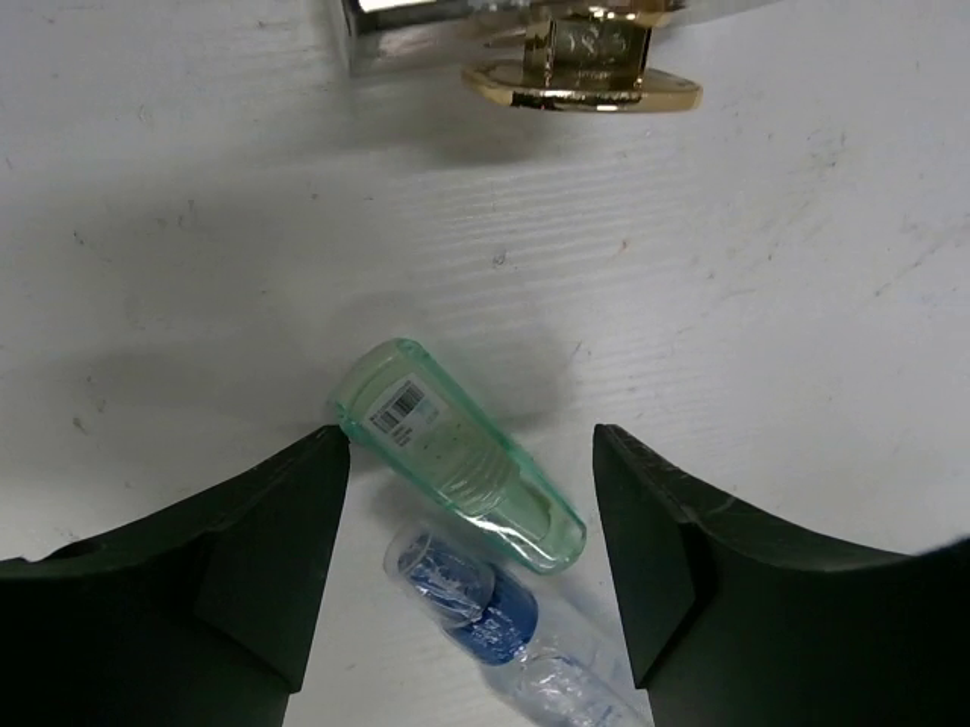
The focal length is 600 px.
Operator: teleop check: sideways distance from claw to the blue cap at (479,605) (centimetres)?
Robot: 0.3 centimeters right
Operator: The translucent green tube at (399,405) sits on which side of the fingers, left or right?
(A) left
(B) right
Robot: A
